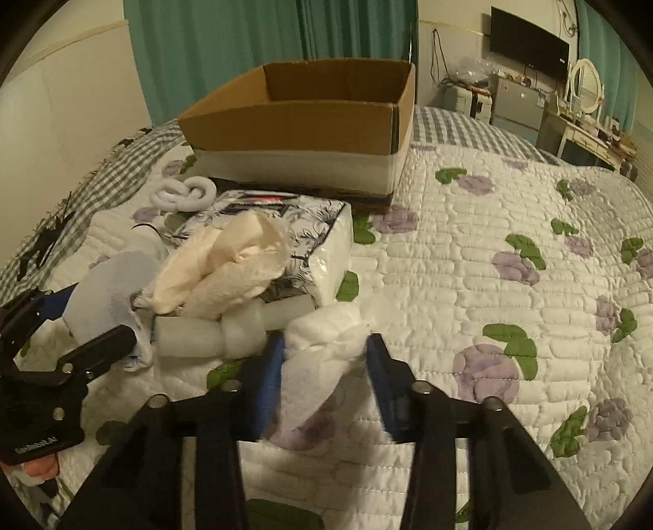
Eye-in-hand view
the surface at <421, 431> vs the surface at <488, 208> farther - The surface at <488, 208>.
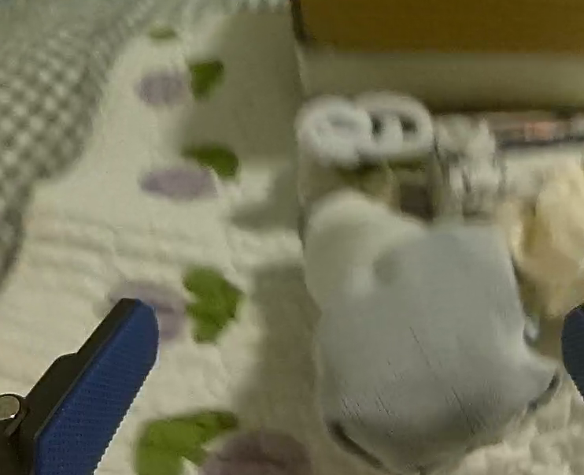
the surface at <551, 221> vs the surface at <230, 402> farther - The surface at <230, 402>.
